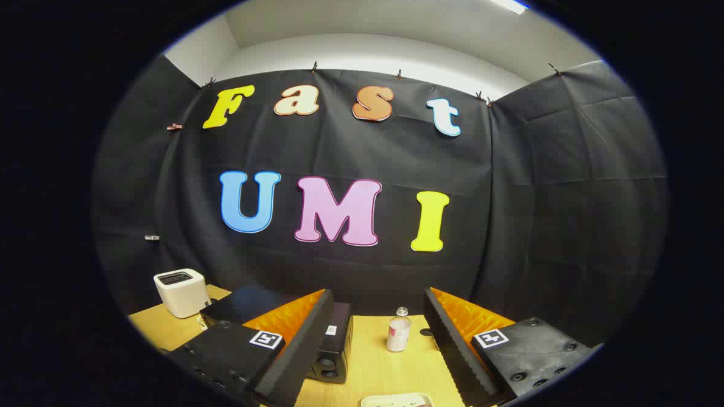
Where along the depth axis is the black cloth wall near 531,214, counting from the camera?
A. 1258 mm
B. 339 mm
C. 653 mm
C. 653 mm
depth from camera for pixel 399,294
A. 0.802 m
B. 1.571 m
A. 0.802 m
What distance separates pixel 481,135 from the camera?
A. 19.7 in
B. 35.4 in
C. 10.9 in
B. 35.4 in
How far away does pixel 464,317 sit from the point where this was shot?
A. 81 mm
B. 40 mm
A. 81 mm
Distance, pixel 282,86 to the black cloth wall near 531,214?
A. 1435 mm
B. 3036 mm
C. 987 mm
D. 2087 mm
A. 1435 mm
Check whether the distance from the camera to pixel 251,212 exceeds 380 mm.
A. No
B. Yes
B. Yes
